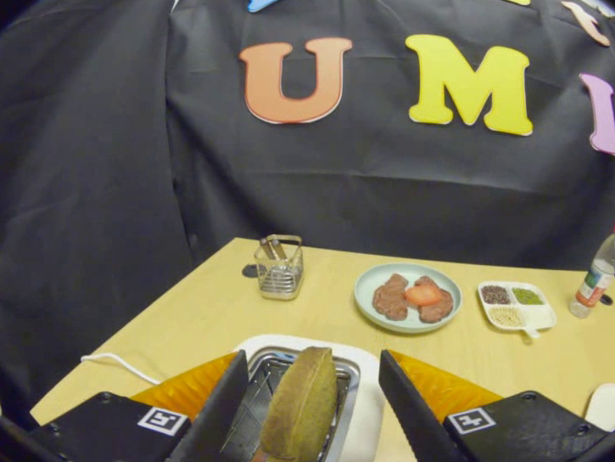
how far away is the wooden table at x=214, y=307 from the camera in this shot
A) 453 mm
B) 100 mm
C) 213 mm
D) 966 mm
Answer:
A
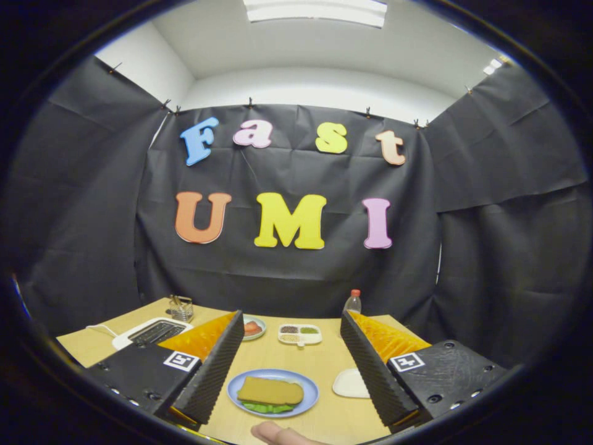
how far away is the wooden table at x=325, y=361 from the camera in this shot
A) 939 mm
B) 447 mm
Answer:
B
